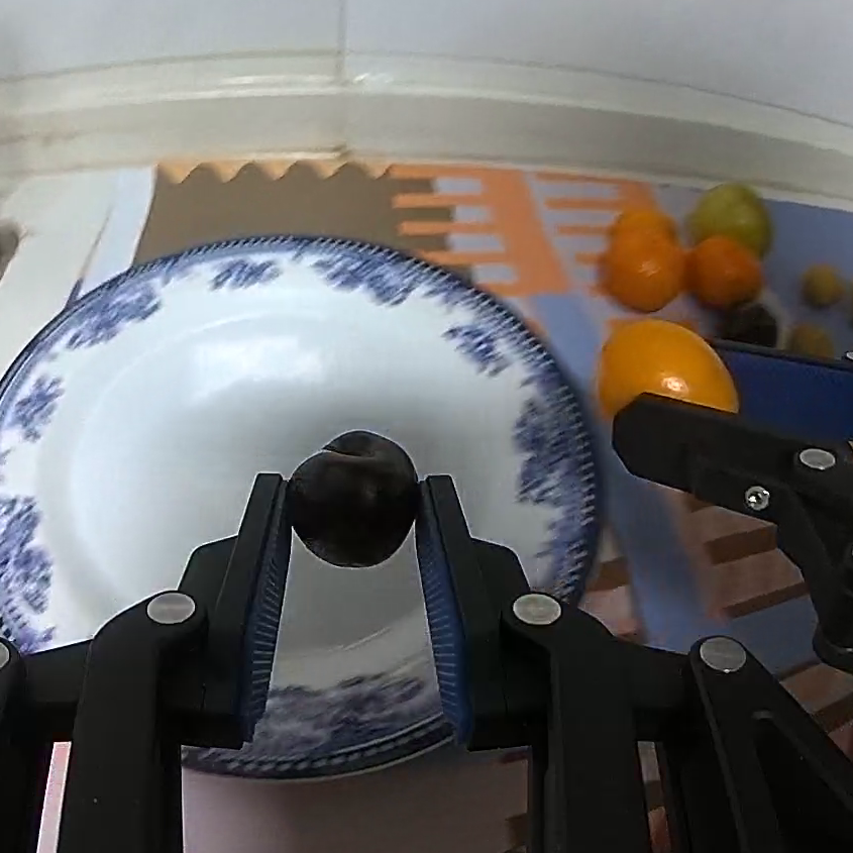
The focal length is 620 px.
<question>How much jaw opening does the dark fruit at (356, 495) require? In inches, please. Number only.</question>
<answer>1.0</answer>
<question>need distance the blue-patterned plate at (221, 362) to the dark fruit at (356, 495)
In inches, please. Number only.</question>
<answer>5.3</answer>
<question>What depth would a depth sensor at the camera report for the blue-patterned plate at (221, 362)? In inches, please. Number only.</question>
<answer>9.3</answer>
